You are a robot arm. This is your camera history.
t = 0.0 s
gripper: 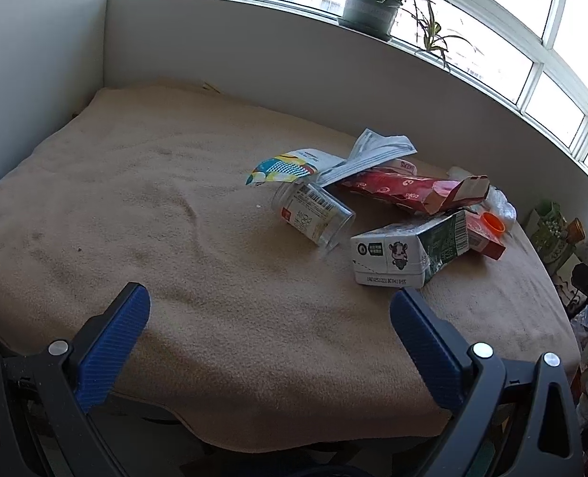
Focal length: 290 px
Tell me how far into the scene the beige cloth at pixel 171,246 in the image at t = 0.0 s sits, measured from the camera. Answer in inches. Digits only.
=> 8.9
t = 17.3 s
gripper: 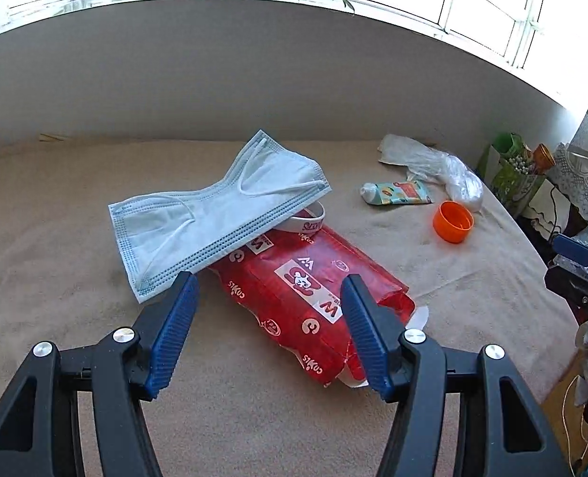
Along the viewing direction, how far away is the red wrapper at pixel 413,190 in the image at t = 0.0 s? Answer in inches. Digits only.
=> 11.4
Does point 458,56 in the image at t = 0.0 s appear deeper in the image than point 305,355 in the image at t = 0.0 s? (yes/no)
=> yes
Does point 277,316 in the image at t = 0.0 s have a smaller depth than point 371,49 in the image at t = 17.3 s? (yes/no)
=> yes
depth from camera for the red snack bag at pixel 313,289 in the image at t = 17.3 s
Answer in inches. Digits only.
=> 7.7
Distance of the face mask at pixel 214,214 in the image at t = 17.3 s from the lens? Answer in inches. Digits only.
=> 8.7
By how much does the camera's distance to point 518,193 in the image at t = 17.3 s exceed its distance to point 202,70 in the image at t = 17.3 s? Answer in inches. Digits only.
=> 11.8
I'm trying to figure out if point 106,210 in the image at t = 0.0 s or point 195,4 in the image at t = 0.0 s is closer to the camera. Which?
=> point 106,210 in the image at t = 0.0 s
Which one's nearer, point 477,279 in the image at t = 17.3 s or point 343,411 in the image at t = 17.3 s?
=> point 343,411 in the image at t = 17.3 s
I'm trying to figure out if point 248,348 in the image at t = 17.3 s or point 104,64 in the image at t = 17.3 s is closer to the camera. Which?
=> point 248,348 in the image at t = 17.3 s
